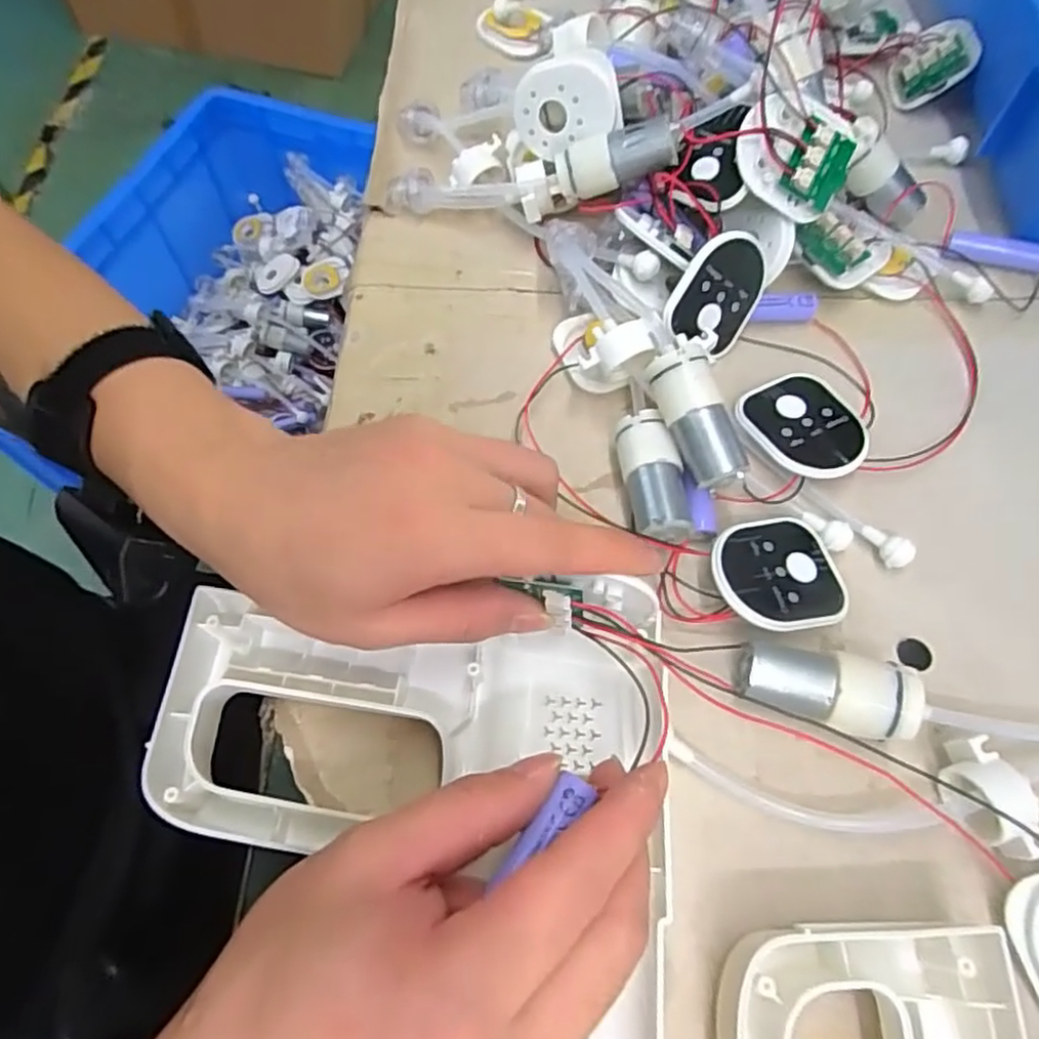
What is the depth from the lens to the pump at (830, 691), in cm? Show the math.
Edges: (735, 666), (926, 714)
Real size across the line of sight ≈ 7.5 cm
Size in pixels = √((926 - 735)² + (714 - 666)²) = 197 px
Focal length ≈ 690 px
Distance from the camera = focal length · real size / size in pixels = 690 · 7.5 / 197 = 26.3 cm
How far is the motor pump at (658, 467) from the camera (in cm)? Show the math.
Edges: (641, 410), (672, 542)
Real size across the line of sight ≈ 6.0 cm
Size in pixels = √((672 - 641)² + (542 - 410)²) = 136 px
Distance from the camera = focal length · real size / size in pixels = 690 · 6.0 / 136 = 30.4 cm
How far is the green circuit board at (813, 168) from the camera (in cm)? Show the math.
Edges: (846, 123), (804, 203)
Real size across the line of sight ≈ 4.3 cm
Size in pixels = √((846 - 804)² + (203 - 123)²) = 90 px
Distance from the camera = focal length · real size / size in pixels = 690 · 4.3 / 90 = 33.0 cm
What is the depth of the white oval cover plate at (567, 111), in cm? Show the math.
Edges: (514, 125), (616, 79)
Real size across the line of sight ≈ 5.8 cm
Size in pixels = √((616 - 514)² + (125 - 79)²) = 112 px
Distance from the camera = focal length · real size / size in pixels = 690 · 5.8 / 112 = 35.7 cm
